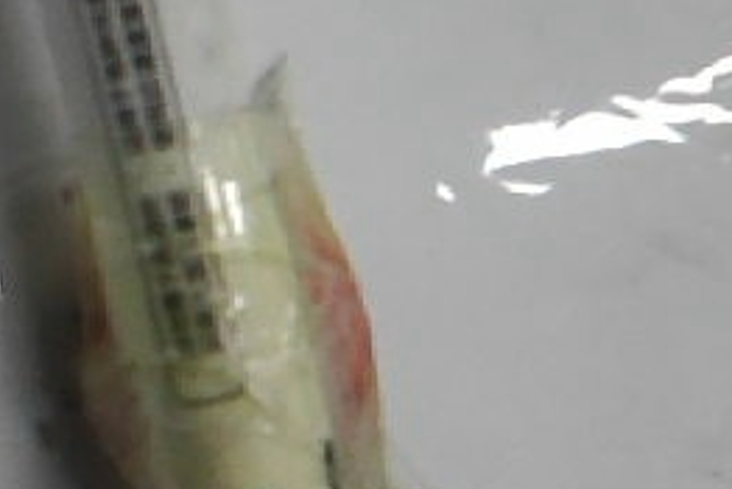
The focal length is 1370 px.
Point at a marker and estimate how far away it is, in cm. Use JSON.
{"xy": [227, 364], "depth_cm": 10.8}
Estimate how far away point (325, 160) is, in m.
0.136
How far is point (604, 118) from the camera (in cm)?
14.9
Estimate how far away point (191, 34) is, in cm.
10.6
